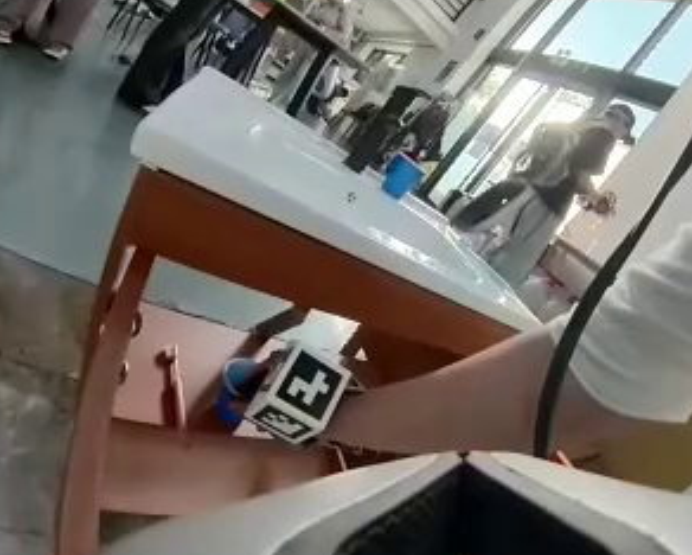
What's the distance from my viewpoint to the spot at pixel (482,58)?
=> Roughly 465.8 cm from the viewpoint.
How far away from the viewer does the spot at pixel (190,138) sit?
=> I'd estimate 29.0 cm.
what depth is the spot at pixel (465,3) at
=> Approximately 505.5 cm.
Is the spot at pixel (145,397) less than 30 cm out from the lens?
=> nope
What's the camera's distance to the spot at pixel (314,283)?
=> Depth: 37.3 cm.
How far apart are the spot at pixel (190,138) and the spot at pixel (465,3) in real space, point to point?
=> Just about 692.8 cm.
